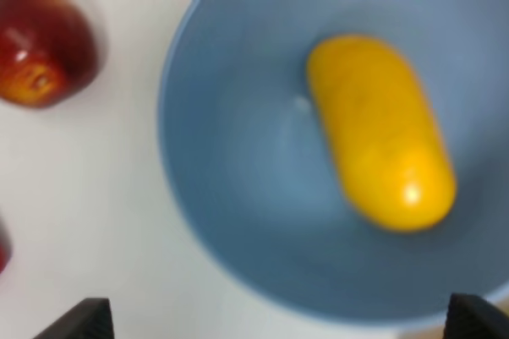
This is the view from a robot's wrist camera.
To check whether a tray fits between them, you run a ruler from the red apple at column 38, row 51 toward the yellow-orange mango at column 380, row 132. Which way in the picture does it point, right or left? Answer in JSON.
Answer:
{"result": "right"}
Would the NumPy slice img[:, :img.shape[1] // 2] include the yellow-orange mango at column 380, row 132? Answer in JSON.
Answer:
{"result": "no"}
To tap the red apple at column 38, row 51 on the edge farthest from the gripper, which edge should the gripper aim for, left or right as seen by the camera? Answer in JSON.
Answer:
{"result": "left"}
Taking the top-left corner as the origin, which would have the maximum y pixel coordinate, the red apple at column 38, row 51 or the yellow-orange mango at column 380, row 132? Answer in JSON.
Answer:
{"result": "the yellow-orange mango"}
